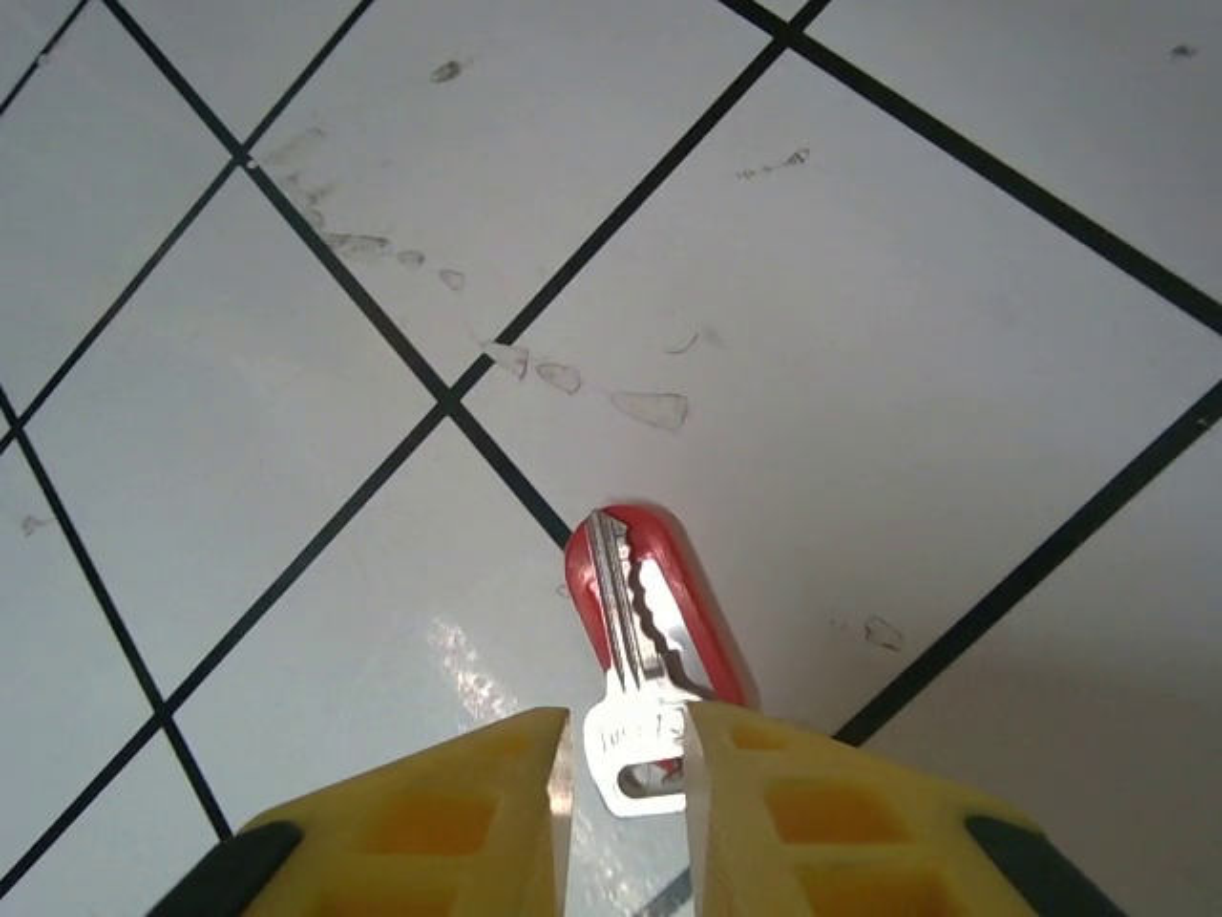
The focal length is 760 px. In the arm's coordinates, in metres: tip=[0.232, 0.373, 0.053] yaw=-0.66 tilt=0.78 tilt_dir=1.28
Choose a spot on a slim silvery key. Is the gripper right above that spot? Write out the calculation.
Slim silvery key: pixel (636, 640)
Going straight down, the gripper lands at: (706, 718)
Error right in the image ≈ -0.011 m
Error up in the image ≈ 0.013 m
Image right, in the arm's axes = (cos(yaw), sin(yaw)) = (cos(-0.66), sin(-0.66)) = (0.790, -0.613)
Image up, in the arm's axes = (-sin(yaw), cos(yaw)) = (0.613, 0.790)
Move = error right × image right + error up × image up = -0.011 × (0.790, -0.613) + 0.013 × (0.613, 0.790) = (-0.001, 0.017) m
New position = tip + move = (0.232, 0.373) + (-0.001, 0.017) = (0.231, 0.390) m
Length of the move = √((-0.001)² + 0.017²) = 0.017 m
Lined up (within 0.02 m)? 0.017 < 0.02, so yes
